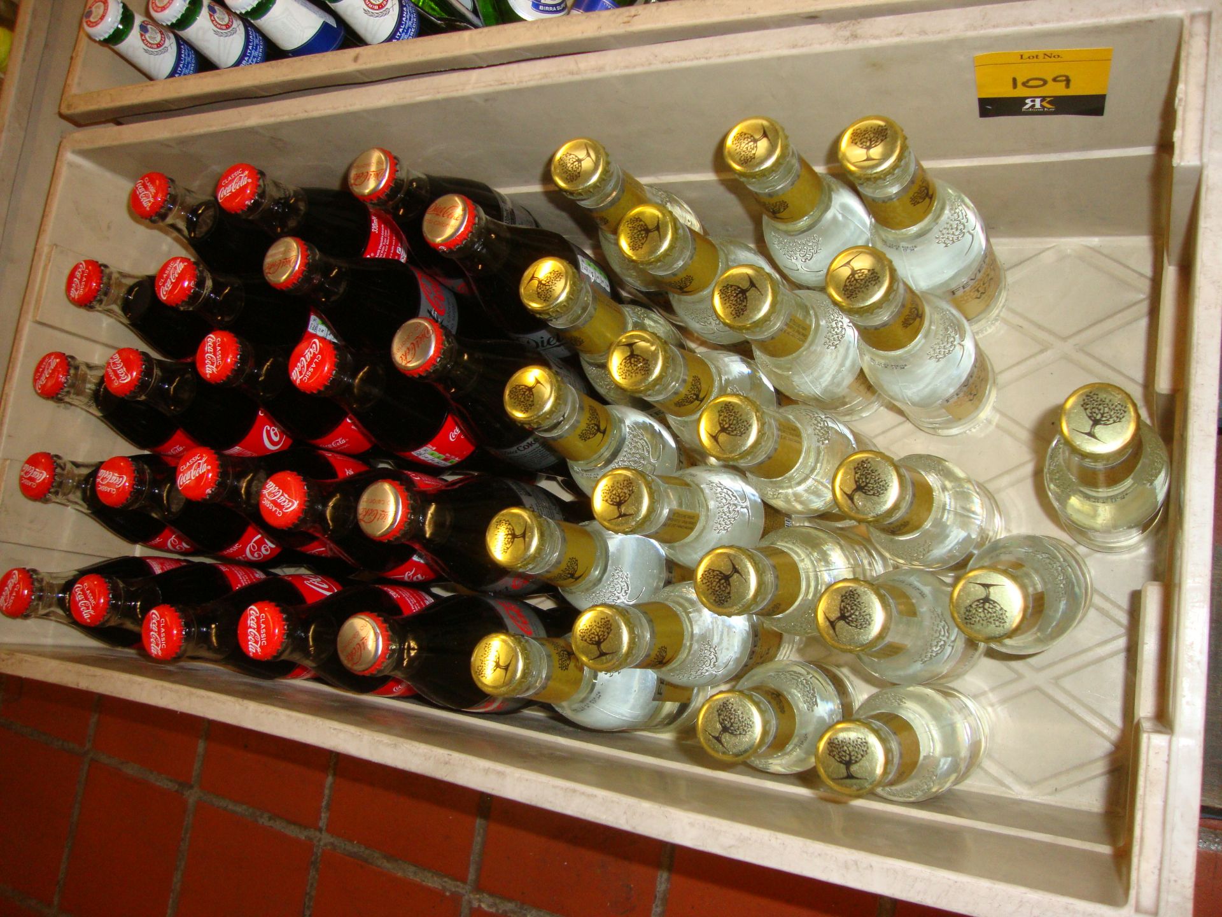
Prompt: Compute the depth of pixel (1063, 99) in camera coordinates. Measure in cm.
Response: 45.3 centimetres

Prompt: Can you tell how far the gold bottle cap at (852, 757) is from the camera? Measure in cm.
Response: 40.4 centimetres

Prompt: what's the real distance the glass coca-cola bottle at (445, 644) to the red terracotta floor tile at (400, 807)
Measure in cm.
Response: 30.0 centimetres

Prompt: Find the depth of the red terracotta floor tile at (400, 807). Measure in cm.
Response: 81.7 centimetres

